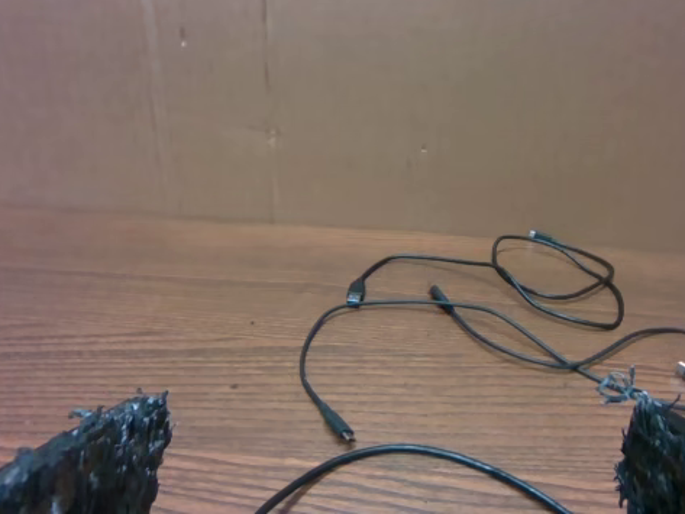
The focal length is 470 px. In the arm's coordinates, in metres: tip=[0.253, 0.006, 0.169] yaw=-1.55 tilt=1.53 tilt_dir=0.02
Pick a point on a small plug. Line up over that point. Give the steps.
Small plug: pixel (356, 288)
Spot straight below the gripper: below the picture
Gap right in the picture ≈ -0.037 m
Gap up in the picture ≈ 0.342 m
Picture right, in the arm's axes = (cos(yaw), sin(yaw)) = (cos(-1.55), sin(-1.55)) = (0.021, -1.000)
Picture up, in the arm's axes = (-sin(yaw), cos(yaw)) = (1.000, 0.021)
Move = gap right × picture right + gap up × picture up = -0.037 × (0.021, -1.000) + 0.342 × (1.000, 0.021) = (0.341, 0.044) m
Target = tip + move = (0.253, 0.006) + (0.341, 0.044) = (0.594, 0.050) m
Length of the move = √(0.341² + 0.044²) = 0.344 m
Lined up to begin with (within 0.02 m)? 0.344 ≥ 0.02, so no
